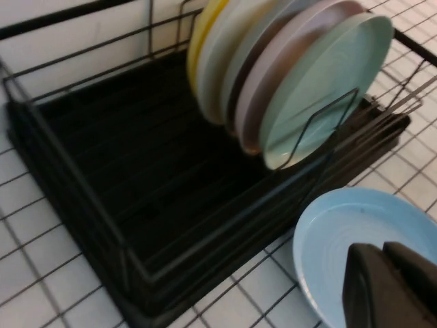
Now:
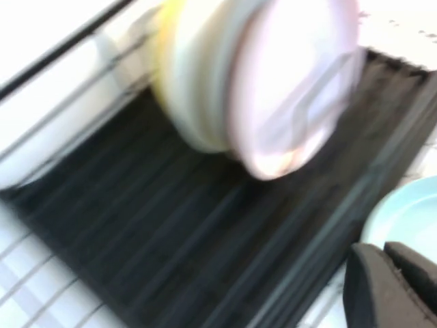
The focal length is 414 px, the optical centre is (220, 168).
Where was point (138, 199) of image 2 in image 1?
[131, 141]
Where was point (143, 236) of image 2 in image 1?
[129, 170]
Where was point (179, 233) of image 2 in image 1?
[161, 176]
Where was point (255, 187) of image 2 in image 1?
[233, 156]
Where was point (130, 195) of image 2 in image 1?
[123, 135]
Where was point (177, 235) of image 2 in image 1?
[159, 177]
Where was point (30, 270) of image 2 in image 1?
[18, 174]
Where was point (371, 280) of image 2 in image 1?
on the gripper
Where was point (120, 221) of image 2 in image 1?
[110, 154]
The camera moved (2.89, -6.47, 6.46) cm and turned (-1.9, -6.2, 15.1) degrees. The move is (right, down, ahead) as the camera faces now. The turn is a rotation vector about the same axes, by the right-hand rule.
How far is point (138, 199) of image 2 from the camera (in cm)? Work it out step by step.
Match in image 1: (131, 141)
Lens distortion: small
Corrected for the turn = (131, 141) rotated by (1.9, 6.2, -15.1) degrees = (171, 146)
Shift in y = 146 - 199 = -53 px
Pixels from centre = 146 - 168 = -22 px
Depth = (focal length · move down - pixels from centre · move ahead) / shift = (414 · (-6.47) - (-22) · 6.46) / (-53) = (-2678.58 - (-142.12)) / (-53) = -2536.46 / (-53) = 47.9 cm
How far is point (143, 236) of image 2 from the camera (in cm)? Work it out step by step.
Match in image 1: (129, 170)
Lens distortion: small
Corrected for the turn = (129, 170) rotated by (1.9, 6.2, -15.1) degrees = (176, 174)
Shift in y = 174 - 236 = -62 px
Pixels from centre = 174 - 168 = 6 px
Depth = (focal length · move down - pixels from centre · move ahead) / shift = (414 · (-6.47) - 6 · 6.46) / (-62) = (-2678.58 - 38.76) / (-62) = -2717.34 / (-62) = 43.8 cm
